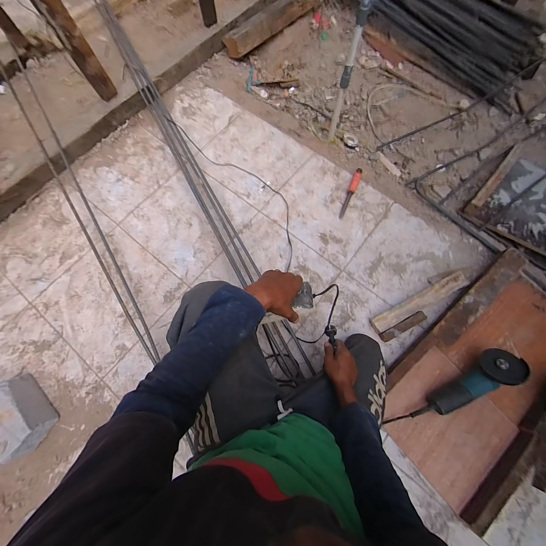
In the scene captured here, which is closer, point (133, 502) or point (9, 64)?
point (133, 502)

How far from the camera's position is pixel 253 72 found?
4.014 feet

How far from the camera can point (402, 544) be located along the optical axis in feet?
1.067

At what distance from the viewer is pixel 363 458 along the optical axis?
1.437 ft

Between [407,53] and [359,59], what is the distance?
10.82 inches

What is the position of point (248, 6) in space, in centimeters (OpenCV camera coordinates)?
(-13.2, -143.9, 126.3)

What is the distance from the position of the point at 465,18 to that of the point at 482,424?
191.8 centimetres

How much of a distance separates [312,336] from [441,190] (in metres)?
0.869

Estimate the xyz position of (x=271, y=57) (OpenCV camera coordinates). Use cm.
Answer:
(-0.9, -118.2, 128.5)

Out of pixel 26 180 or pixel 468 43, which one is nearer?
pixel 26 180

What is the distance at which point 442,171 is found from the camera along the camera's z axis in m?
1.068

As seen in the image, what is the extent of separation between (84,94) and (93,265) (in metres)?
1.001

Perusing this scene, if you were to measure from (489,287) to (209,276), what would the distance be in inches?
37.29

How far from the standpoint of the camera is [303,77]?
4.217ft

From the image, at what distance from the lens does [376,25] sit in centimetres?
139.8

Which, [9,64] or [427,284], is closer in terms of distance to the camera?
[427,284]

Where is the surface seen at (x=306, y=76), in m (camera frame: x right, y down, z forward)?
(0.185, -1.089, 1.295)

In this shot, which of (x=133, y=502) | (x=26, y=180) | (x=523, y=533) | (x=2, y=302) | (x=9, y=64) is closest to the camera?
(x=133, y=502)

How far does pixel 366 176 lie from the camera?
1.038 metres

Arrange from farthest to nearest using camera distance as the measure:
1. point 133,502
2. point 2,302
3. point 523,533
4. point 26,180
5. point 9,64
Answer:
point 9,64, point 26,180, point 2,302, point 523,533, point 133,502

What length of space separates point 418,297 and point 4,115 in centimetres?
203.6

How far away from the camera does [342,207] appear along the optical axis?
3.089 ft

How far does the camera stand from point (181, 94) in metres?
1.155
